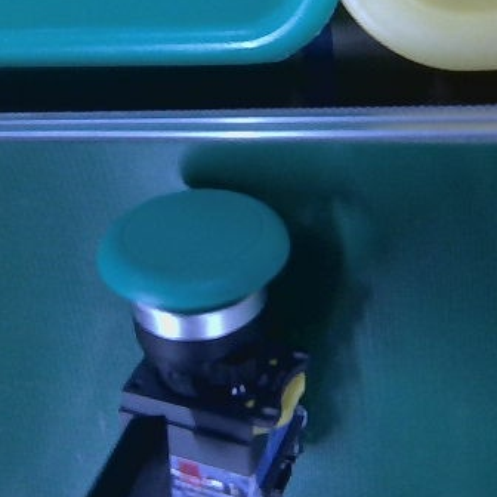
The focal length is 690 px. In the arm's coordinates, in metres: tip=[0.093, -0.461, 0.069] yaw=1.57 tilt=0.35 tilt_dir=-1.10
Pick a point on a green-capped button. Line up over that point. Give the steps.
Green-capped button: at (193, 250)
Going straight down, the gripper lands at: (380, 409)
Offset right in the picture: about -0.035 m
Offset up in the picture: about 0.046 m
Picture right, in the arm's axes = (cos(yaw), sin(yaw)) = (cos(1.57), sin(1.57)) = (0.001, 1.000)
Picture up, in the arm's axes = (-sin(yaw), cos(yaw)) = (-1.000, 0.001)
Move = offset right * picture right + offset up * picture up = -0.035 * (0.001, 1.000) + 0.046 * (-1.000, 0.001) = (-0.046, -0.035) m
New position = tip + move = (0.093, -0.461) + (-0.046, -0.035) = (0.047, -0.496) m
Distance to move = sqrt((-0.046)^2 + (-0.035)^2) = 0.058 m
Lined up before moving (within 0.02 m)? 0.058 >= 0.02, so no
